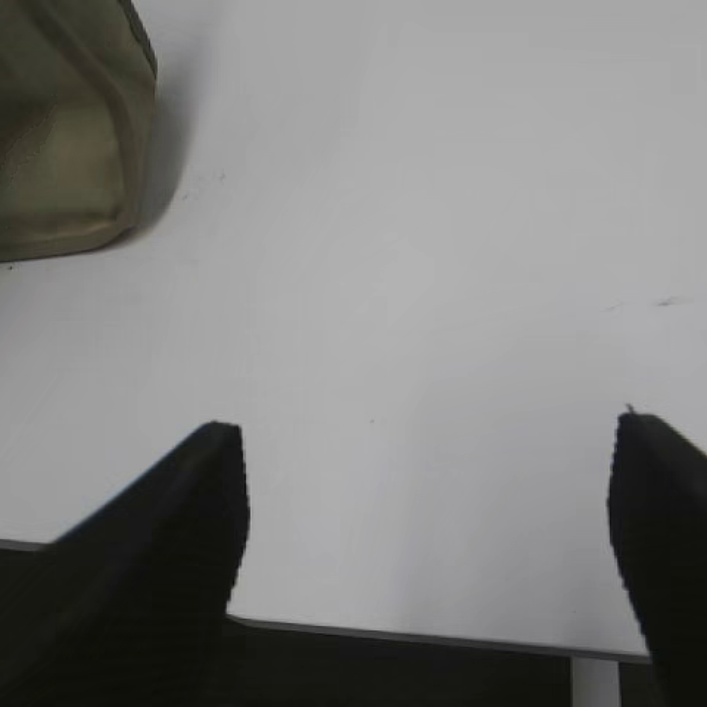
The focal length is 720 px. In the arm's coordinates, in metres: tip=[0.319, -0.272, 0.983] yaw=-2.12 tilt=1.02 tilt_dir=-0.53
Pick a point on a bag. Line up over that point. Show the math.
Bag: at (59, 72)
Where the gripper would land: (444, 652)
Gap right in the picture ≈ -0.166 m
Gap up in the picture ≈ 0.237 m
Picture right, in the arm's axes = (cos(yaw), sin(yaw)) = (cos(-2.12), sin(-2.12)) = (-0.522, -0.853)
Picture up, in the arm's axes = (-sin(yaw), cos(yaw)) = (0.853, -0.522)
Move = gap right × picture right + gap up × picture up = -0.166 × (-0.522, -0.853) + 0.237 × (0.853, -0.522) = (0.289, 0.018) m
Target = tip + move = (0.319, -0.272) + (0.289, 0.018) = (0.608, -0.254) m
Length of the move = √(0.289² + 0.018²) = 0.290 m
Lined up before moving (within 0.02 m)? 0.290 ≥ 0.02, so no
